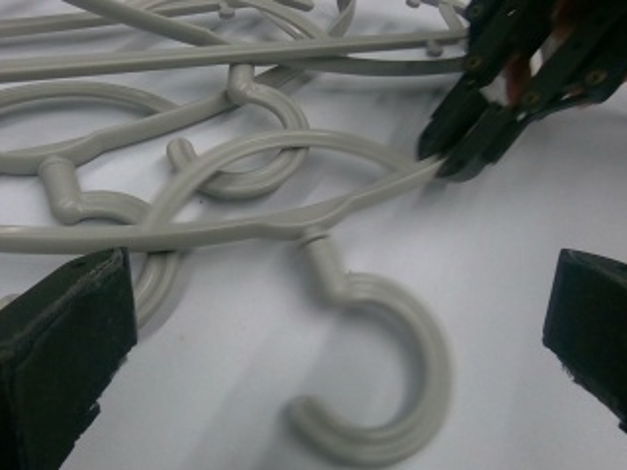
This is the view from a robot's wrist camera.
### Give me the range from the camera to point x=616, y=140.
28.4 cm

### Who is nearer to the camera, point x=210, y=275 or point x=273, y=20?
point x=210, y=275

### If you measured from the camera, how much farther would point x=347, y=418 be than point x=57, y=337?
8.4 cm

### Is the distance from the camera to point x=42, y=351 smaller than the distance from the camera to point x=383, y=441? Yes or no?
yes

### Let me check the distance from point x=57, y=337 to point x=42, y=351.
0.4 cm

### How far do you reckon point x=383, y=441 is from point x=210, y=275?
8.8 cm

